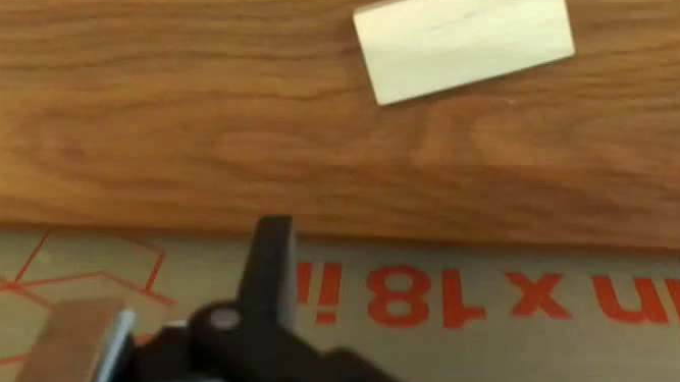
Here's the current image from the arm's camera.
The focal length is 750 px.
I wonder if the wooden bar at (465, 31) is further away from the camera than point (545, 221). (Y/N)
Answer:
N
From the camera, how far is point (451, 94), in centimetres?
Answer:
24.7 cm
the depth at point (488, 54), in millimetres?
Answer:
228 mm
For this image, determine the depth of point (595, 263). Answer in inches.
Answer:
10.1 in
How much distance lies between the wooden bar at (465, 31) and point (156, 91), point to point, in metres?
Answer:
0.107 m
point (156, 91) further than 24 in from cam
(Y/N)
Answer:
N
